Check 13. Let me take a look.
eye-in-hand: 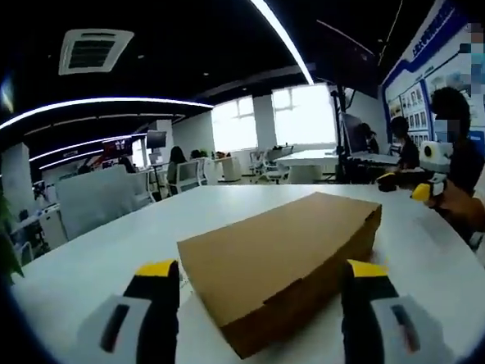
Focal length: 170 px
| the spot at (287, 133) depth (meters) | 4.7 |
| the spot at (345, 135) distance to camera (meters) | 0.8 |
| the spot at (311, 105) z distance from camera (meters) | 4.2 |
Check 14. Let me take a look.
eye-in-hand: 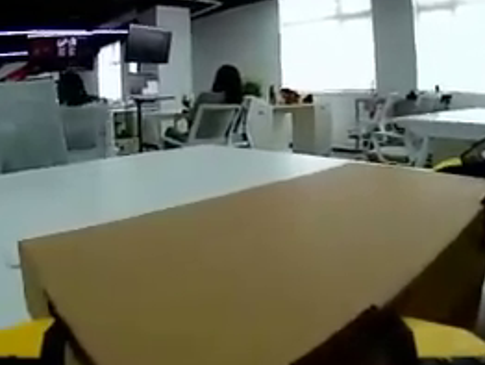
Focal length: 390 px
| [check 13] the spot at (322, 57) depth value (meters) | 0.6 |
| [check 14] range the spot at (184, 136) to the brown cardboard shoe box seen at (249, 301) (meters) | 3.1 |
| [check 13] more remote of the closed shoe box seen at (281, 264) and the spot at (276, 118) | spot at (276, 118) |
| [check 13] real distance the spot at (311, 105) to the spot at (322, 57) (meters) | 4.2 |
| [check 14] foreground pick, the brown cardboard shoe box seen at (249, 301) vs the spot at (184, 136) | brown cardboard shoe box seen at (249, 301) |
